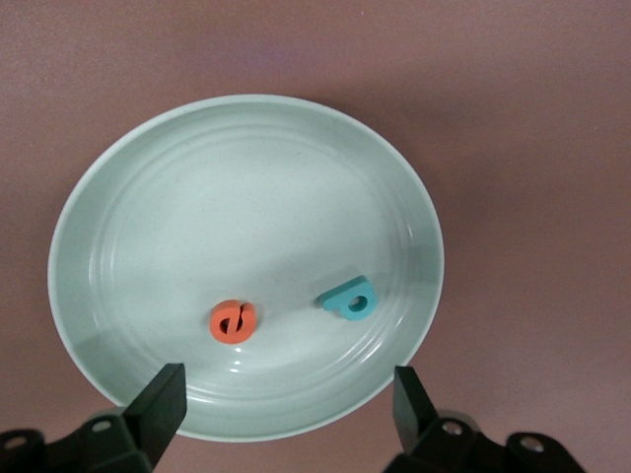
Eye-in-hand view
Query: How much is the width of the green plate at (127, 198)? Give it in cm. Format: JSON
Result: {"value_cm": 19.3}
